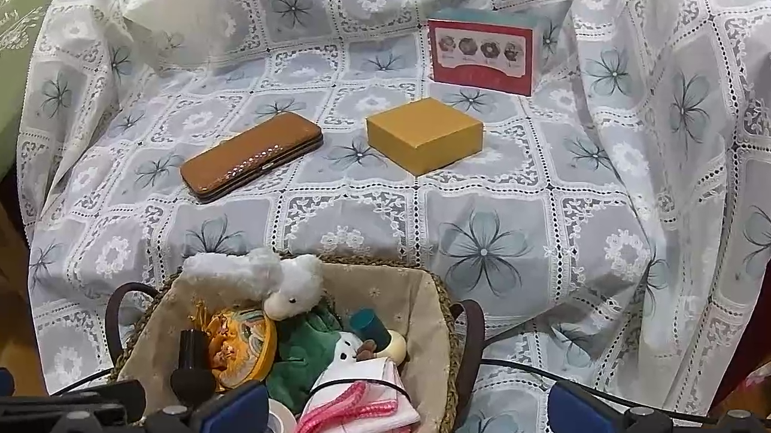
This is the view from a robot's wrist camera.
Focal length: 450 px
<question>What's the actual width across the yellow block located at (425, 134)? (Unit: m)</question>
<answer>0.100 m</answer>
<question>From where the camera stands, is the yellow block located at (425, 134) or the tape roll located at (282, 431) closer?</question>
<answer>the tape roll</answer>
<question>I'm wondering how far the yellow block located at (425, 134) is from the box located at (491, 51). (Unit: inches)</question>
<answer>7.8 in</answer>
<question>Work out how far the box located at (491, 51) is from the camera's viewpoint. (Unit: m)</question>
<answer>0.503 m</answer>
